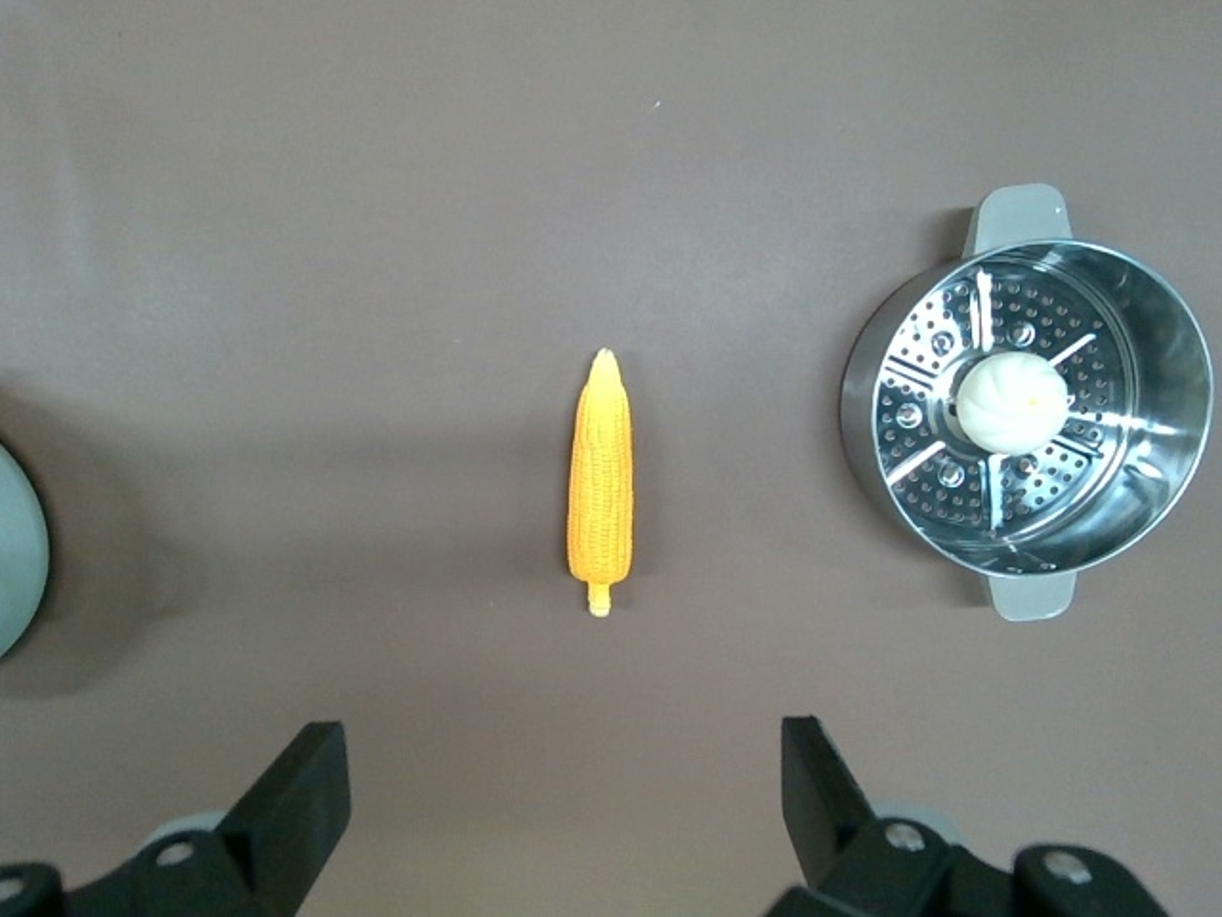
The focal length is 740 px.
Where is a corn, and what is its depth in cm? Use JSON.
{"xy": [600, 478], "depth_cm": 54.5}
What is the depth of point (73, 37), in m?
0.540
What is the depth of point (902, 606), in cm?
60.1
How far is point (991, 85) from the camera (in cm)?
53.5
